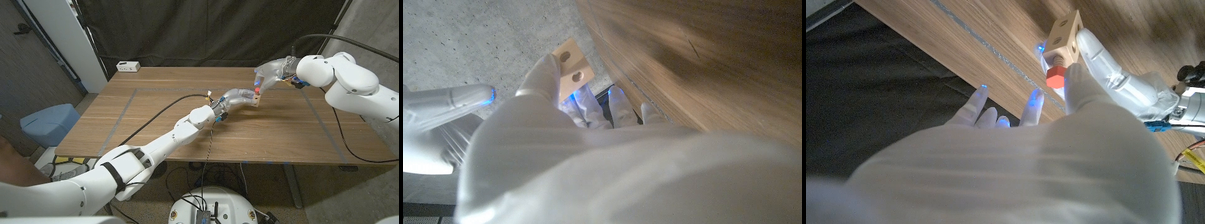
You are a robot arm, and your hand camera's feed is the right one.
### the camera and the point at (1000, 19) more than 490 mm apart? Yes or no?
no

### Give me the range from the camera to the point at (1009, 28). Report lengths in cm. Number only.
33.1

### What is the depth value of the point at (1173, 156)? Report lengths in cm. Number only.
49.3

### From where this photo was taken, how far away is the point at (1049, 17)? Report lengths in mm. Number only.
279

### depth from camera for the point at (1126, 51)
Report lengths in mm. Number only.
277

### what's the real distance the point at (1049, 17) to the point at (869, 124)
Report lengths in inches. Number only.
23.1

